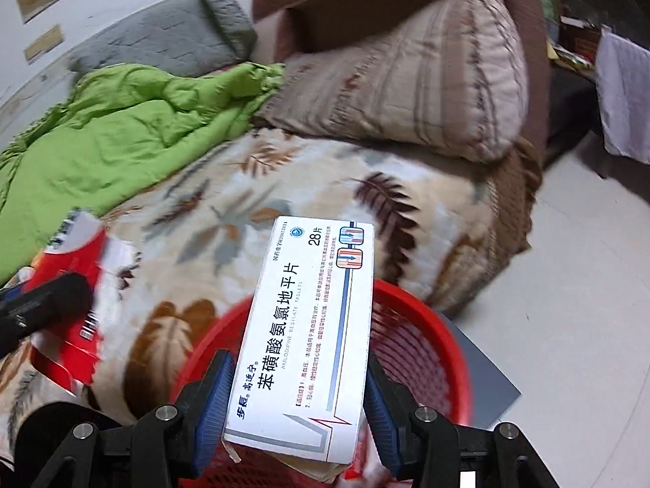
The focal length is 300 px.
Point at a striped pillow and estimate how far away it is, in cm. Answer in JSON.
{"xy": [443, 82], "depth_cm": 26.5}
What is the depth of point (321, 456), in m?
0.09
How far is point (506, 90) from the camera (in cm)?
23.1
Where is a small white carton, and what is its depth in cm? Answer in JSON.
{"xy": [302, 363], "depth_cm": 10.5}
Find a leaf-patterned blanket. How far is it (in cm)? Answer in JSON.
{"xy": [451, 220], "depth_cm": 30.7}
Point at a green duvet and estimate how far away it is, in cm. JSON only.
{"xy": [132, 125], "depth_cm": 66.4}
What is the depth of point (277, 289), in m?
0.12
